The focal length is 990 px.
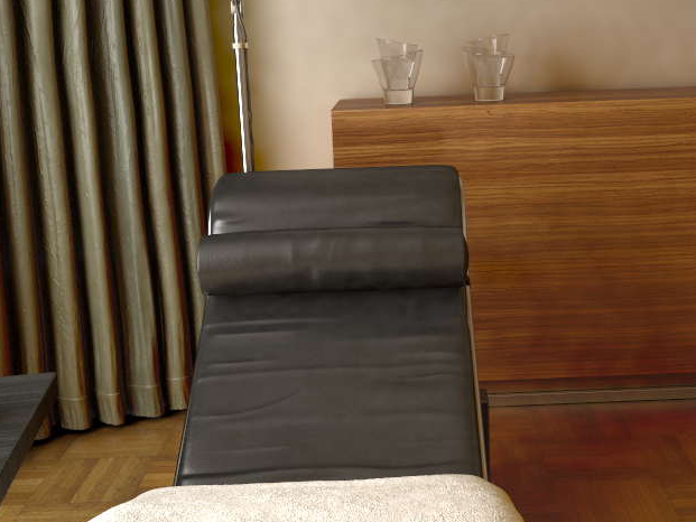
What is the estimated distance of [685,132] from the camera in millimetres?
2711

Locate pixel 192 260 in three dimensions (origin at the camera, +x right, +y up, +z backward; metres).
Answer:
(-0.46, 0.00, -2.99)

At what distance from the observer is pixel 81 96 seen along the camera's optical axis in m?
2.73

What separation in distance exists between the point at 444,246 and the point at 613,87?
1.36 m

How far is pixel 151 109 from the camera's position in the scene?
285 cm

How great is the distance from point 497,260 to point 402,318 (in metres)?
0.80

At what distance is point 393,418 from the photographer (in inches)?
75.4

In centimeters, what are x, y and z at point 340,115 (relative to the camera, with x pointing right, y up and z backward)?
(-2, 41, -276)

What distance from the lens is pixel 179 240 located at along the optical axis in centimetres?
301

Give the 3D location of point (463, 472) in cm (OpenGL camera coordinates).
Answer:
(21, -38, -182)

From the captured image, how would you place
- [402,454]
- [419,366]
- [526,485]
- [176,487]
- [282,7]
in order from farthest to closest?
[282,7] → [526,485] → [419,366] → [402,454] → [176,487]

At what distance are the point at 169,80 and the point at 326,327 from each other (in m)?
1.14

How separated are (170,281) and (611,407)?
1343 millimetres

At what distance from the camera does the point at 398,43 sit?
2799 mm

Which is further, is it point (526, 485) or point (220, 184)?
point (526, 485)

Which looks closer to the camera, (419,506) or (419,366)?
(419,506)

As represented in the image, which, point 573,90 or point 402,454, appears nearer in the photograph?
point 402,454

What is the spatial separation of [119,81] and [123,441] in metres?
1.01

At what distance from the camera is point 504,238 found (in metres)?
2.81

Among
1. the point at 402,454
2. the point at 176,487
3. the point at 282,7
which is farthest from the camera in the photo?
the point at 282,7

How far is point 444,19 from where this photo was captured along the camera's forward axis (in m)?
3.10

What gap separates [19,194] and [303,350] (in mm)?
1072

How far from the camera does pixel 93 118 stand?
2.75 metres
